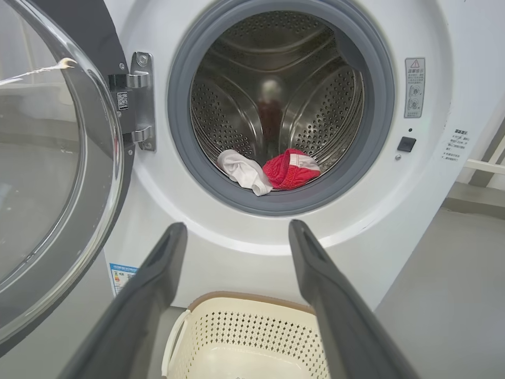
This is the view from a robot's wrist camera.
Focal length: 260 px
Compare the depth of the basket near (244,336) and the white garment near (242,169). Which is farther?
the basket
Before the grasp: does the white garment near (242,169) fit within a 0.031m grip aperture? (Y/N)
N
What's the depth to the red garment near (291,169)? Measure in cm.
about 49.7cm
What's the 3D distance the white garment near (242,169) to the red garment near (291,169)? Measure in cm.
about 10.2cm
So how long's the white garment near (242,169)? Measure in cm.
about 11.4cm
